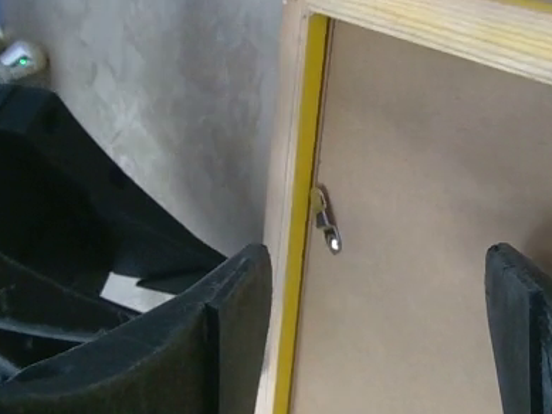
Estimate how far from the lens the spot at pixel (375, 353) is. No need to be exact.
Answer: I'd estimate 21 centimetres.
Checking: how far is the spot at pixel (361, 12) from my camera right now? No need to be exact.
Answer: The depth is 17 centimetres.
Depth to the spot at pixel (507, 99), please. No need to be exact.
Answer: It's about 14 centimetres away.
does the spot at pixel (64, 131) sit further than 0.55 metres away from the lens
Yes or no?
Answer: No
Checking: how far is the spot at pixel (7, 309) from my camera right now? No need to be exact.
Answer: Looks like 20 centimetres.
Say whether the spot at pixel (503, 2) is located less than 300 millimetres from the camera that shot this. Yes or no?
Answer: Yes
